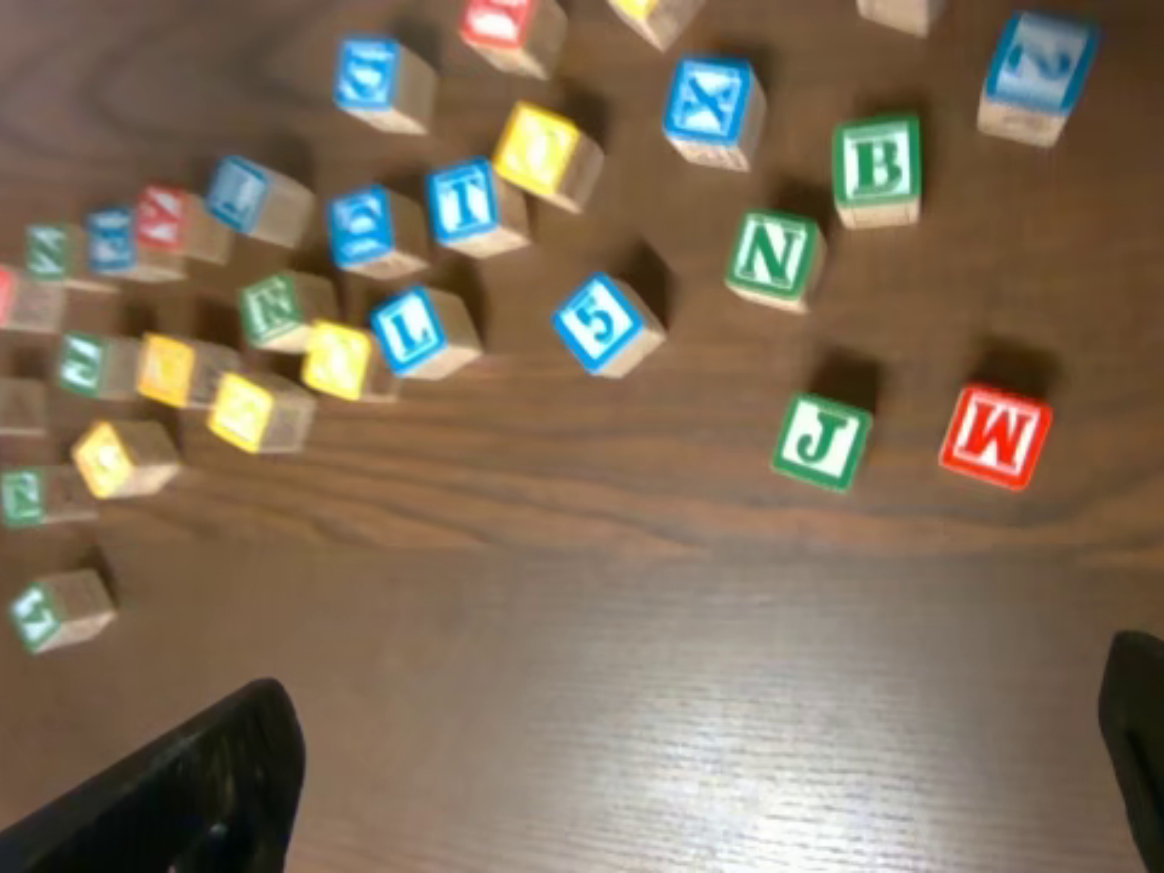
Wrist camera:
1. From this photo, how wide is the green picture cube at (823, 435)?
0.031 m
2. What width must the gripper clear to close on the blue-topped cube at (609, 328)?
0.033 m
